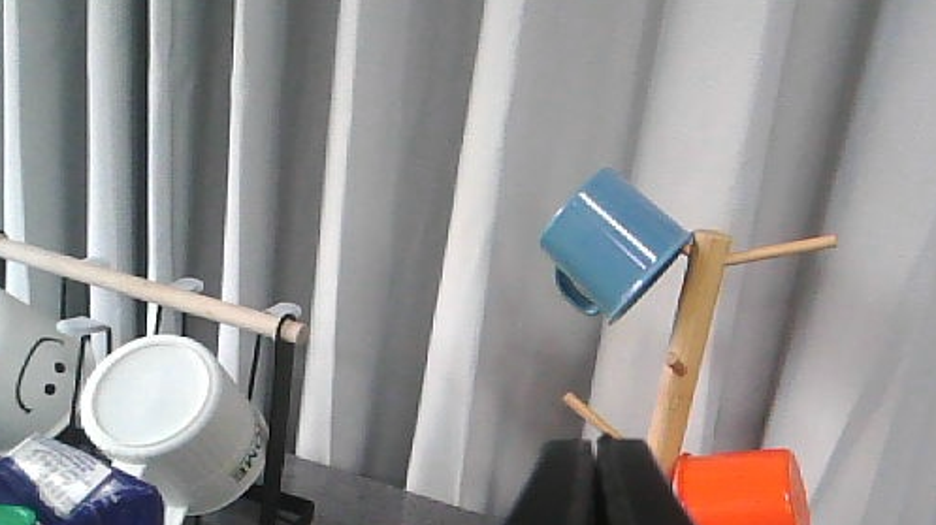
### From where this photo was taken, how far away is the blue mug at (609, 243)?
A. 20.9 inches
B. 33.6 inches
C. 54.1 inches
A.

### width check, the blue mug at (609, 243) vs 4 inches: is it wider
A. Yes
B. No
B.

